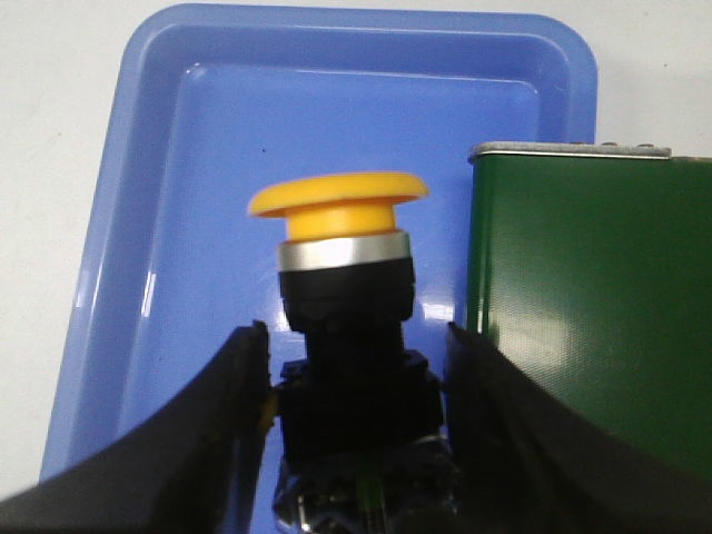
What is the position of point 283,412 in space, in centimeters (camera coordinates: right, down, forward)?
(-1.5, 3.5, 11.3)

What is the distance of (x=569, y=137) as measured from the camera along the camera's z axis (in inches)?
10.93

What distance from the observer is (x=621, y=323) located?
0.721ft

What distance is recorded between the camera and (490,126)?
1.014 ft

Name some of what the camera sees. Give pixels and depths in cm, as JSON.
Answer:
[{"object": "button", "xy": [344, 322], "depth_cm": 11.1}, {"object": "green conveyor belt", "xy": [591, 310], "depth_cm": 22.2}, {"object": "blue tray", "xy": [146, 223], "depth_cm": 32.0}]

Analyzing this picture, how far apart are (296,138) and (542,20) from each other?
0.488 ft

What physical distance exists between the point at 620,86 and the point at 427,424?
26.4 centimetres

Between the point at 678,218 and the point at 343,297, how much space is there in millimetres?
176

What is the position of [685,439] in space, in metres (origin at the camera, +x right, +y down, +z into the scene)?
(0.124, 0.075, 0.208)

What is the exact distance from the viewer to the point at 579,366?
21.9 centimetres

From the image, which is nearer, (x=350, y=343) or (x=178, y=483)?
(x=178, y=483)

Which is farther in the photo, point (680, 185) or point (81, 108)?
point (81, 108)

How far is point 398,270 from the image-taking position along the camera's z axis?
0.380ft

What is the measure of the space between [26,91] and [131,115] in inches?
4.10

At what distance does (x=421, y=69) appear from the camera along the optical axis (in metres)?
0.317

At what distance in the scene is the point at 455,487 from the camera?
11.2cm

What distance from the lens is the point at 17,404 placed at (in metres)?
0.318

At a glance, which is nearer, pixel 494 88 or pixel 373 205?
pixel 373 205
